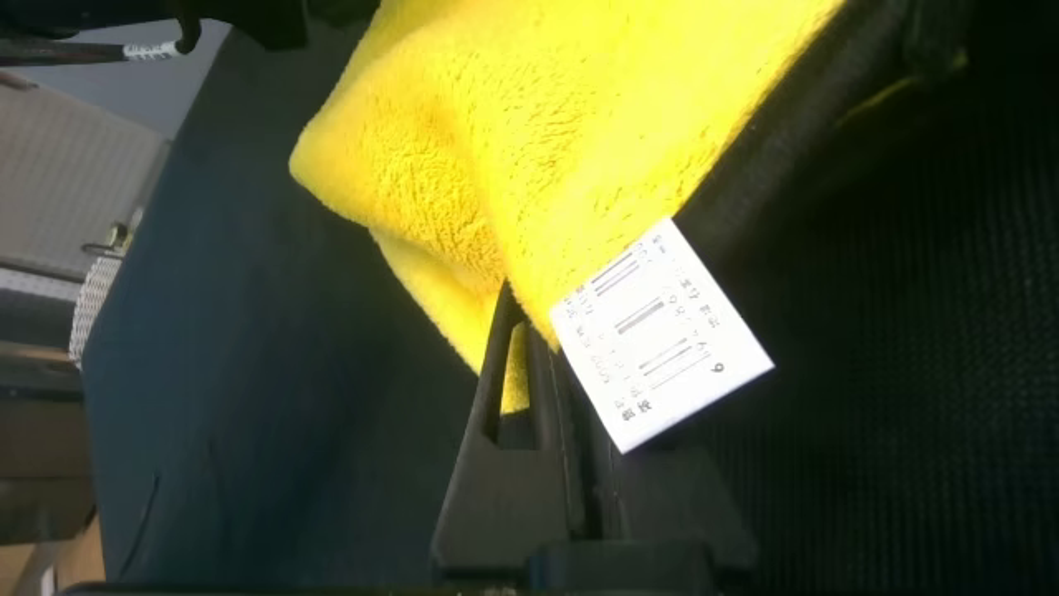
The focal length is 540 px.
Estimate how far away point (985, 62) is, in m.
0.104
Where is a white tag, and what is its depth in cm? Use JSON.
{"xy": [664, 350], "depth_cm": 8.0}
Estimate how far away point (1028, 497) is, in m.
0.085
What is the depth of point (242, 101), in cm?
32.2
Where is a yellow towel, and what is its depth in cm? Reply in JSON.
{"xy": [527, 123], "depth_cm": 12.4}
